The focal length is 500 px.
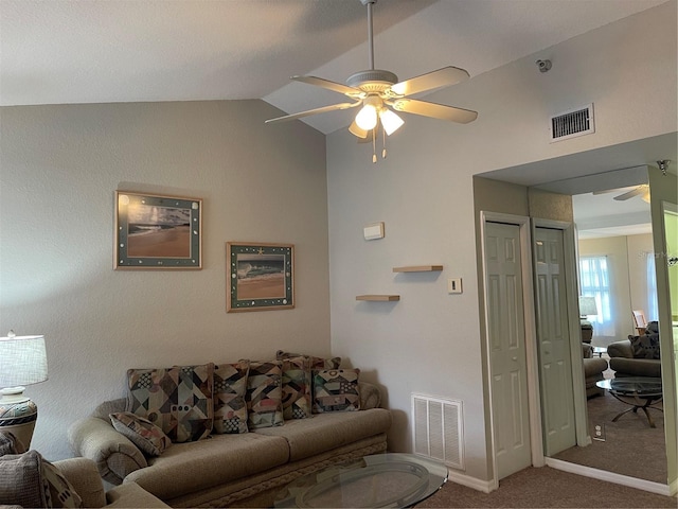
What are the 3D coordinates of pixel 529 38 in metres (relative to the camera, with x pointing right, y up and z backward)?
(1.20, 1.36, -3.13)

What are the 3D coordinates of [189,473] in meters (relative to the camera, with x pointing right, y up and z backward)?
(-0.85, -1.24, -2.82)

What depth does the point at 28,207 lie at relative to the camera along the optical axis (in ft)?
10.7

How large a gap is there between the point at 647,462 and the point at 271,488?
2532 mm

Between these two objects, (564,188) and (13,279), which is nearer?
(13,279)

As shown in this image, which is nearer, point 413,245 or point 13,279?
point 13,279

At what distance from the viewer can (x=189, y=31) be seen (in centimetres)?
273

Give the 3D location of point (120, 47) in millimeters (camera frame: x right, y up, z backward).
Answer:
(-1206, 1142, -2744)

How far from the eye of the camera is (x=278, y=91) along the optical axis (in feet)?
13.5

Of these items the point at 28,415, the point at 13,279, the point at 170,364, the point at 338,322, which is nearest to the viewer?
the point at 28,415

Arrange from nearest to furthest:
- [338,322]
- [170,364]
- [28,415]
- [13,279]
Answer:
[28,415]
[13,279]
[170,364]
[338,322]

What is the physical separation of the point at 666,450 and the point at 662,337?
2.39 ft

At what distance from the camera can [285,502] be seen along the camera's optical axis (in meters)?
2.57

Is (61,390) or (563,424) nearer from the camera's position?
(61,390)

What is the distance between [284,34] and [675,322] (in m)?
3.20

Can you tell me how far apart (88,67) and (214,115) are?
4.20 feet

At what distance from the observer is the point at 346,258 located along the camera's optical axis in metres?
4.66

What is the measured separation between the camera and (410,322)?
160 inches

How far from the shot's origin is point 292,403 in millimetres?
3877

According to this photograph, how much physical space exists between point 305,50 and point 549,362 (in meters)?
3.03

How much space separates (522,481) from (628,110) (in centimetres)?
263

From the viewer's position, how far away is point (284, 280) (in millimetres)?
4480

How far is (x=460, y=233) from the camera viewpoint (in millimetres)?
3729
